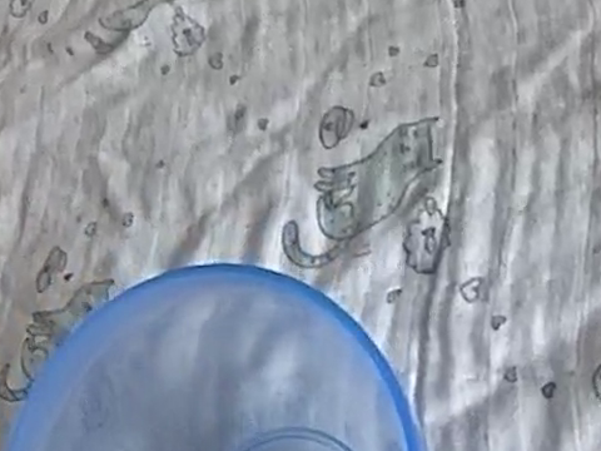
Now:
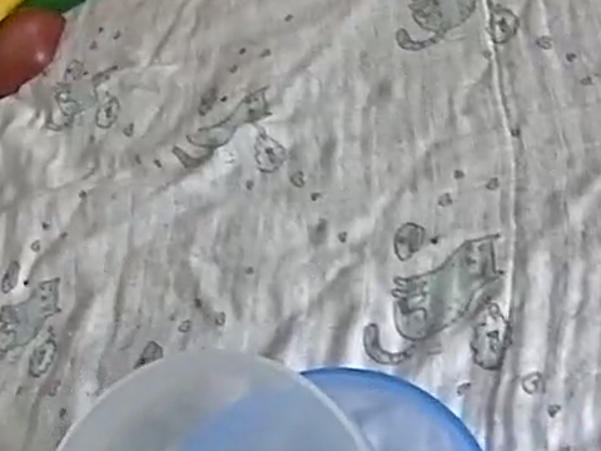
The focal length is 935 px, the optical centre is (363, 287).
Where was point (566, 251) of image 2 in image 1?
[514, 136]
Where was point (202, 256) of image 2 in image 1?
[111, 150]
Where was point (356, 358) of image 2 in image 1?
[273, 261]
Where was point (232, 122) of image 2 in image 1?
[148, 2]
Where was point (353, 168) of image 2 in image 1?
[277, 47]
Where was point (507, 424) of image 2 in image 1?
[444, 338]
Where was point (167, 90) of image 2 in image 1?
out of view
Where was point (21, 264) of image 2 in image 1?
out of view
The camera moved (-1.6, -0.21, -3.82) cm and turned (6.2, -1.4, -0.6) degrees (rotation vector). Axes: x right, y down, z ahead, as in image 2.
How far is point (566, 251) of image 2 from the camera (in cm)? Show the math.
Same point in image 1: (514, 136)
Lens distortion: small
With the camera's turn undone = (514, 136) rotated by (-6.2, 1.4, 0.6) degrees = (537, 240)
Shift in x = 537 - 566 = -29 px
Pixels from centre = 537 - 363 = 174 px
Depth = (focal length × move right - pixels from centre × move ahead) / shift = (935 × (-1.6) - 174 × (-3.82)) / (-29) = (-1496 - (-664.68)) / (-29) = -831.32 / (-29) = 28.7 cm
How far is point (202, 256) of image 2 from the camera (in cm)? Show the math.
Same point in image 1: (111, 150)
Lens distortion: too large to triangulate
Depth by eye ≈ 34.5 cm
